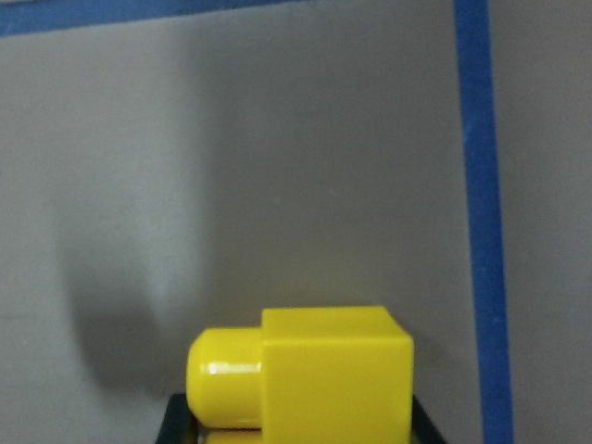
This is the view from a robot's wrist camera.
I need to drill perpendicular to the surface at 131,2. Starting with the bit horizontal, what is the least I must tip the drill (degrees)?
~89 degrees

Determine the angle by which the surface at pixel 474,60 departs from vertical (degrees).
~89 degrees

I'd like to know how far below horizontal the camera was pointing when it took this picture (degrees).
~82 degrees

